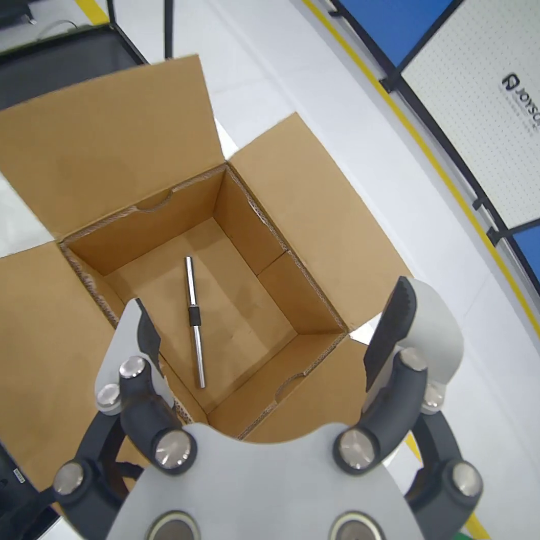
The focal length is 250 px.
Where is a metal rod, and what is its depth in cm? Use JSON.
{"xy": [195, 314], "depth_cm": 42.2}
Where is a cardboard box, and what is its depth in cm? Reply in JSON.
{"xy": [117, 162], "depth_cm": 25.5}
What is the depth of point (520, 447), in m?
1.502
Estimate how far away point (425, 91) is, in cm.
175.0
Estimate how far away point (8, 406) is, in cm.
19.7
